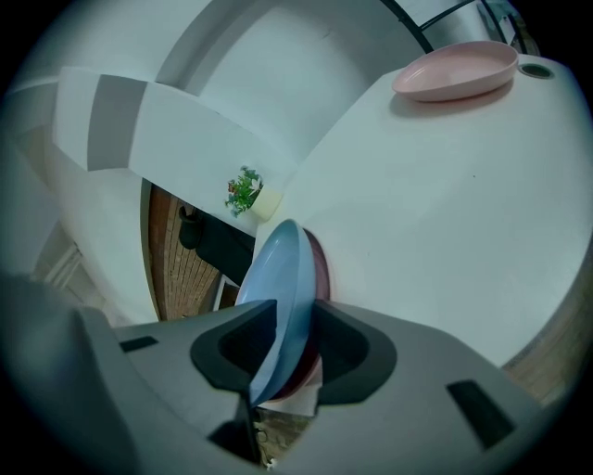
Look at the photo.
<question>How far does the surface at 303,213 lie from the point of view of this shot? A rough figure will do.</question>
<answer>It's about 31 cm away.</answer>
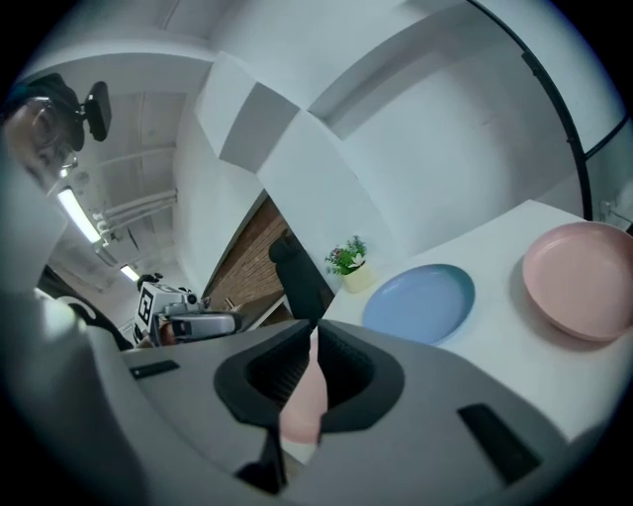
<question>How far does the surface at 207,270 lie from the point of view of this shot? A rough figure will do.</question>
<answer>It's about 210 cm away.</answer>
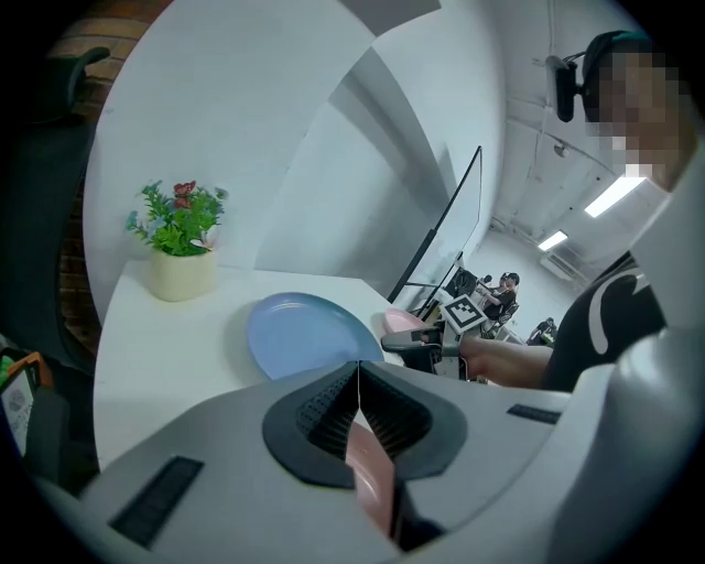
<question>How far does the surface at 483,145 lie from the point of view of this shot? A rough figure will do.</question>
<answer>It's about 107 cm away.</answer>
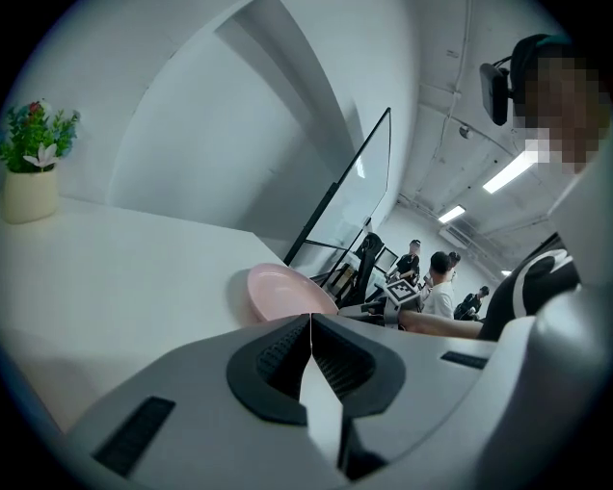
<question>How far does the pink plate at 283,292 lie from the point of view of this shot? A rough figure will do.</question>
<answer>It's about 37 cm away.</answer>
